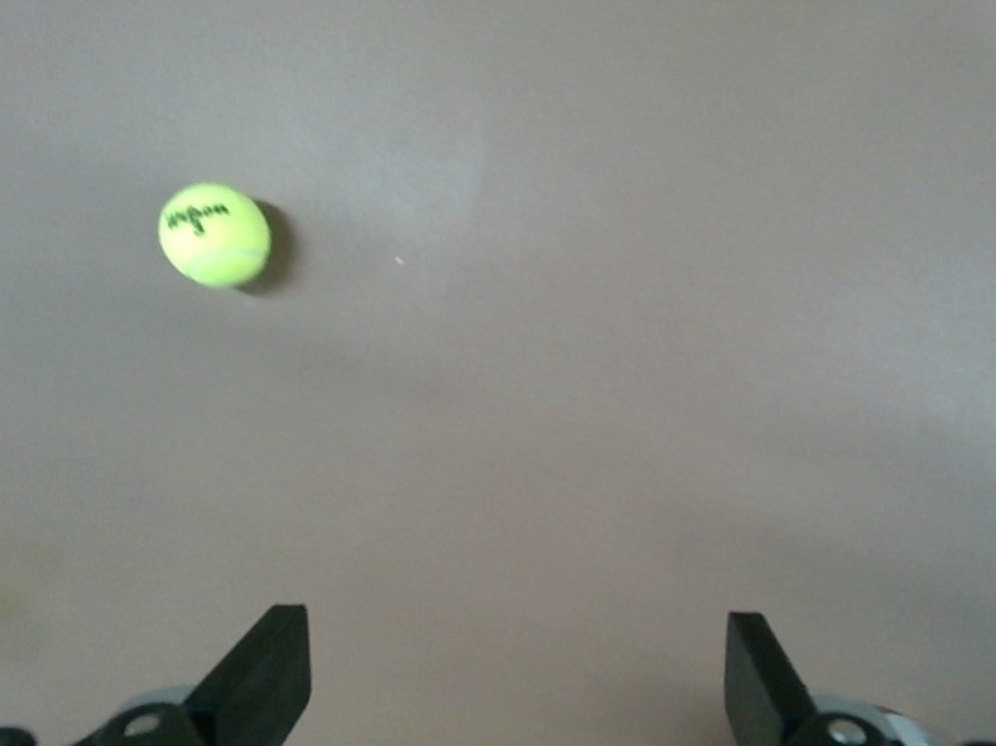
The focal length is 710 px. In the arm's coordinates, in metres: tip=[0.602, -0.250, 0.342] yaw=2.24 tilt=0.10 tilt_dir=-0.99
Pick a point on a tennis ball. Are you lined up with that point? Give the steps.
Tennis ball: at (214, 229)
Where the gripper would land: (598, 430)
Offset right in the picture ≈ -0.245 m
Offset up in the picture ≈ 0.143 m
Picture right, in the arm's axes = (cos(yaw), sin(yaw)) = (cos(2.24), sin(2.24)) = (-0.620, 0.784)
Picture up, in the arm's axes = (-sin(yaw), cos(yaw)) = (-0.784, -0.620)
Move = offset right · picture right + offset up · picture up = -0.245 · (-0.620, 0.784) + 0.143 · (-0.784, -0.620) = (0.040, -0.281) m
Target = tip + move = (0.602, -0.250) + (0.040, -0.281) = (0.642, -0.531) m
Distance to move = √(0.040² + (-0.281)²) = 0.284 m
Lined up (within 0.02 m)? 0.284 ≥ 0.02, so no
